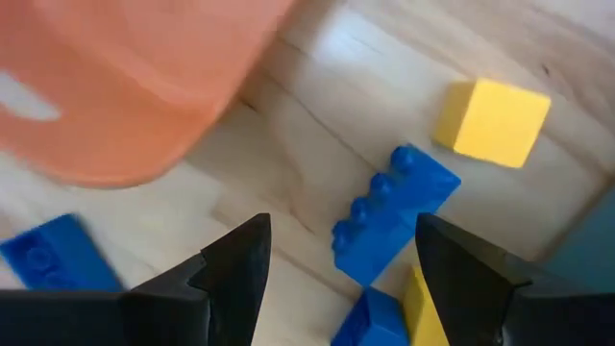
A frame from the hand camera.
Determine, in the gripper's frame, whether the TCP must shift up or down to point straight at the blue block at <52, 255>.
Down
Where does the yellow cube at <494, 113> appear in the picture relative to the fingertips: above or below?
Above
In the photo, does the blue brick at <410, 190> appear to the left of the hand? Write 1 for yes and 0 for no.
0
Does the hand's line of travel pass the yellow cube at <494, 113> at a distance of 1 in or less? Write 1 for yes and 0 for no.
0
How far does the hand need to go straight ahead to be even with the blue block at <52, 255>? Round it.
4 cm
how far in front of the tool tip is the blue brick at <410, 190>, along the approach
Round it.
2 cm
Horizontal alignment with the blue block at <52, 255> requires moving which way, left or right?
Left
